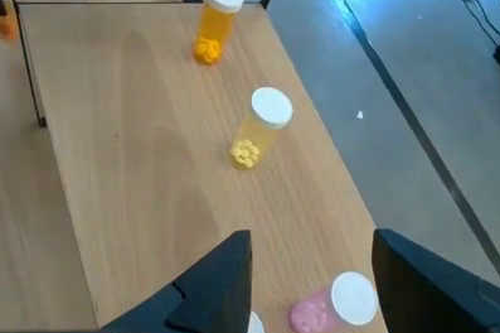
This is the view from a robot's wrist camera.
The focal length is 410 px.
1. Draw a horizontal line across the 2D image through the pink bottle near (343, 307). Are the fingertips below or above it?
Above.
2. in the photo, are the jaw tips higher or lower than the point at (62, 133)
Lower.
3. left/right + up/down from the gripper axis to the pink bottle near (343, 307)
1.9 centimetres right, then 7.3 centimetres down.
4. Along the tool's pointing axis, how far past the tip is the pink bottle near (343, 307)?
6.7 centimetres.
